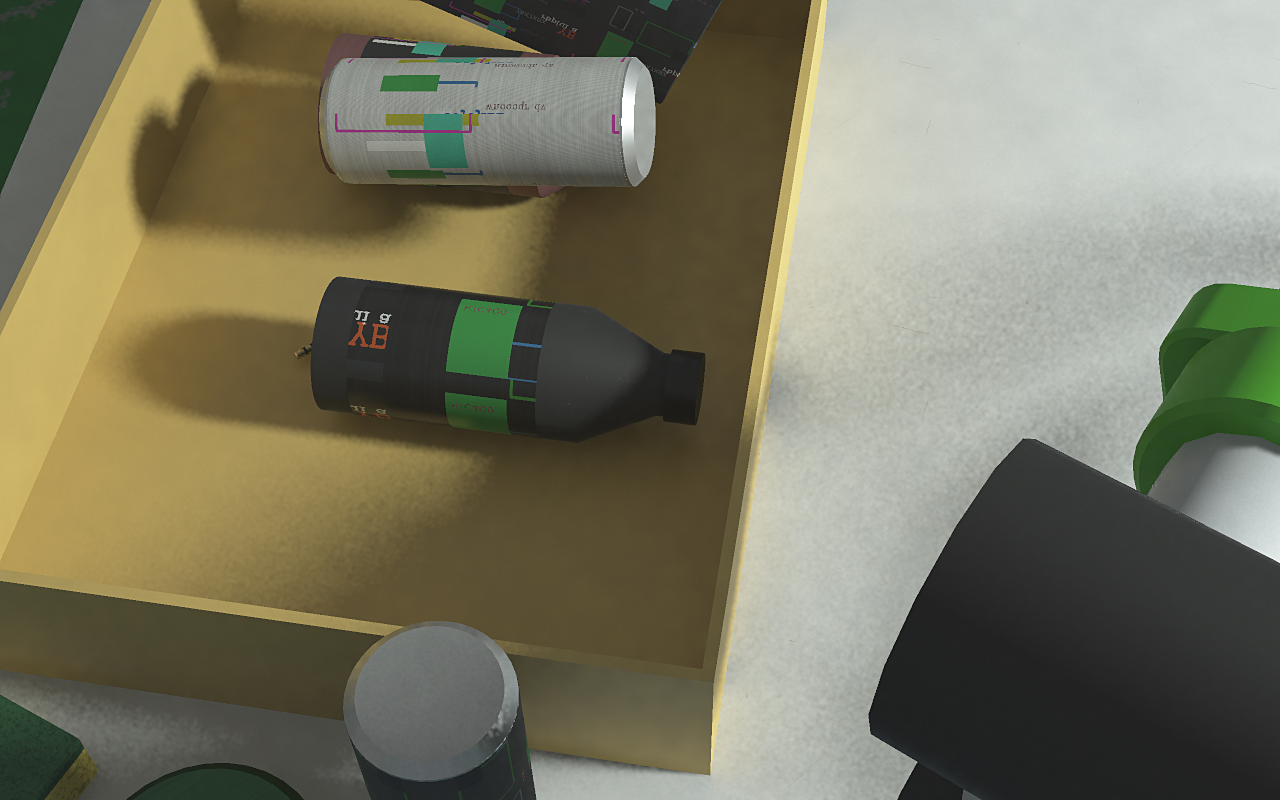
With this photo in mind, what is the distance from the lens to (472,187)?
2.633 ft

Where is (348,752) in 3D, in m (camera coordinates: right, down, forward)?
(-0.109, 0.132, 0.663)

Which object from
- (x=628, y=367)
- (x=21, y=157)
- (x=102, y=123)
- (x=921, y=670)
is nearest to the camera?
(x=921, y=670)

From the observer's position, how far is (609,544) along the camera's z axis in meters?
0.711

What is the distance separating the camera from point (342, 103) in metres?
0.729

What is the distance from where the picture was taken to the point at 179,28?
0.825 metres

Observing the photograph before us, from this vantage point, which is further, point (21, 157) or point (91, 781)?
point (21, 157)

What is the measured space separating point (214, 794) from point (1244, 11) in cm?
62.9

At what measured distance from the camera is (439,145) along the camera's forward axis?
0.724m

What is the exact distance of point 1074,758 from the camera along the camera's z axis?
0.326m

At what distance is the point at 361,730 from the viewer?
1.714 ft

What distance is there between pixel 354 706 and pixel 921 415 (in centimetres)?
31.4

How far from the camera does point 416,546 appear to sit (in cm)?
71.2

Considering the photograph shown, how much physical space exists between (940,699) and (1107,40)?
2.040 ft

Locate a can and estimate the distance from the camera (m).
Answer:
[489,121], 0.717 m

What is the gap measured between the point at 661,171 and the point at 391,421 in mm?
184

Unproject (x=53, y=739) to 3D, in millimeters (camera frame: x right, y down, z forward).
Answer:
(-212, 123, 639)

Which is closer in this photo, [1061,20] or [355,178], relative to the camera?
[355,178]
